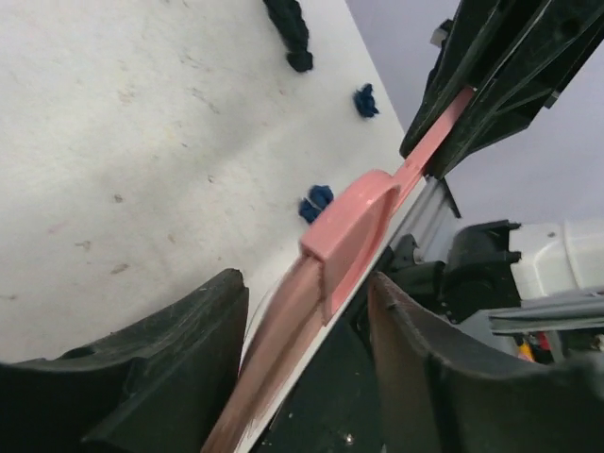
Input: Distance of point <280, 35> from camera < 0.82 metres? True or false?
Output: true
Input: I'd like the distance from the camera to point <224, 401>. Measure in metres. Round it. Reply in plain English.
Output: Estimated at 0.12 metres.
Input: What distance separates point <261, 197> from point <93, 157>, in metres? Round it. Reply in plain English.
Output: My estimate is 0.14 metres.
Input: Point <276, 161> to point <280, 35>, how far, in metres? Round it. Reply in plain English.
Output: About 0.16 metres apart.
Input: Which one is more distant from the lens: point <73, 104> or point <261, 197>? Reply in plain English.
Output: Point <261, 197> is more distant.
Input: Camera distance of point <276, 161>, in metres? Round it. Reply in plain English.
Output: Roughly 0.39 metres.
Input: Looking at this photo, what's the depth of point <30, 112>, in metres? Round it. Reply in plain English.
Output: That's 0.24 metres.
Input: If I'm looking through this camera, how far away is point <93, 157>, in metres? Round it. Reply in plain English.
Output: Depth: 0.26 metres.
